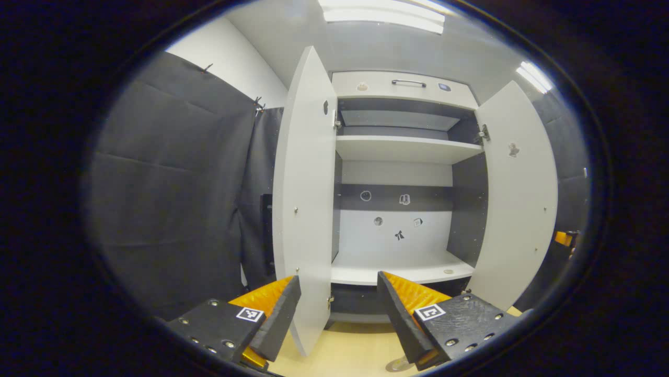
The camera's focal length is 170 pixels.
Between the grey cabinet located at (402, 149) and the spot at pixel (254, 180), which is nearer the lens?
the grey cabinet located at (402, 149)
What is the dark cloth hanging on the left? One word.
Curtain
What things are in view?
An open white cabinet with a drawer, dark curtains, ceiling lights, a light floor and black and orange gripper fingers are in view.
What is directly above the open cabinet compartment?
A white drawer with a dark handle is above the open compartment.
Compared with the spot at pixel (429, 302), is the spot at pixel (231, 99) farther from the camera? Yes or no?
yes
